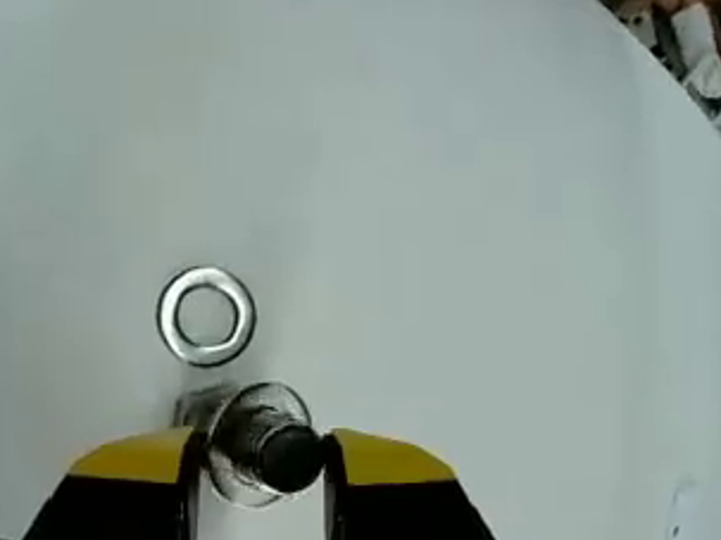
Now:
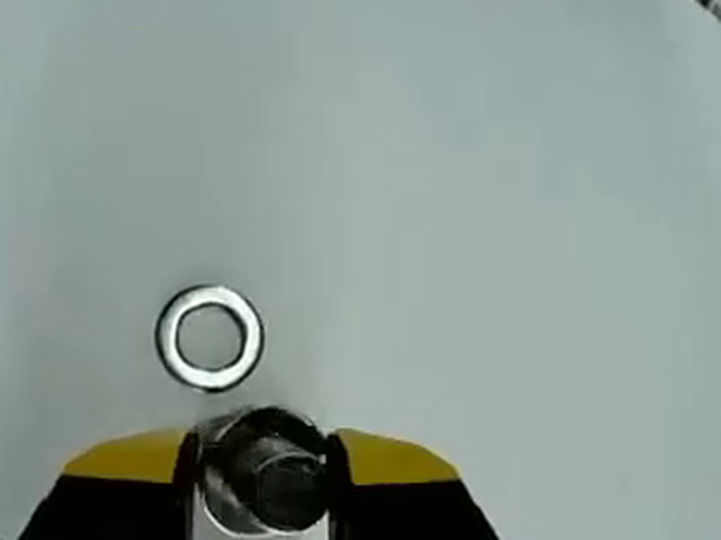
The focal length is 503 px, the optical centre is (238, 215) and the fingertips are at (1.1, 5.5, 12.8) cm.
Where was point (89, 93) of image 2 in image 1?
[116, 68]
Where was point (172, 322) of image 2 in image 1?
[172, 297]
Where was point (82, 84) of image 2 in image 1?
[111, 57]
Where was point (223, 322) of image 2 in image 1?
[219, 303]
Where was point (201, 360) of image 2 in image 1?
[196, 336]
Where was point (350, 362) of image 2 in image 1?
[332, 356]
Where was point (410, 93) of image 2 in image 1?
[409, 120]
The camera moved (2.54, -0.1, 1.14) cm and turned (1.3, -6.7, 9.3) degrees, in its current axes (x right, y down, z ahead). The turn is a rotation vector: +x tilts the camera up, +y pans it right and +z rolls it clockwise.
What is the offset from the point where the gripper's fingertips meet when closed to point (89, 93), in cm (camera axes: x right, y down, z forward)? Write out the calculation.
Match in image 1: (116, 68)
Lens distortion: small
Without the rotation = (116, 68) rotated by (-1.3, 6.7, -9.3) degrees = (157, 100)
Shift in x = 157 - 89 = 68 px
Pixels from centre = 157 - 238 = -81 px
Depth = (focal length * move right - pixels from centre * move ahead) / shift = (503 * 2.54 - (-81) * 1.14) / 68 = (1277.62 - (-92.34)) / 68 = 1369.96 / 68 = 20.1 cm
Right of the camera ~ -6.3 cm
Down from the camera ~ -5.1 cm
From the fingertips = (right, down, depth) - fingertips = (-6.3, -5.1, 20.1) - (1.1, 5.5, 12.8) = (-7.4, -10.6, 7.3) cm
Would the fingertips close on that exact spot? no
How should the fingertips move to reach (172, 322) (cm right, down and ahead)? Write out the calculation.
Match in image 1: (172, 297)
Lens distortion: small
Without the rotation = (172, 297) rotated by (-1.3, 6.7, -9.3) degrees = (246, 313)
Shift in x = 246 - 172 = 74 px
Pixels from centre = 246 - 238 = 8 px
Depth = (focal length * move right - pixels from centre * move ahead) / shift = (503 * 2.54 - 8 * 1.14) / 74 = (1277.62 - 9.12) / 74 = 1268.5 / 74 = 17.1 cm
Right of the camera = (x - centre x) * depth / focal length = (172 - 238) * 17.1 / 503 = -2.2 cm
Down from the camera = (y - centre y) * depth / focal length = (322 - 215) * 17.1 / 503 = 3.6 cm
From the fingertips = (right, down, depth) - fingertips = (-2.2, 3.6, 17.1) - (1.1, 5.5, 12.8) = (-3.3, -1.9, 4.3) cm
Would the fingertips close on that exact spot? no
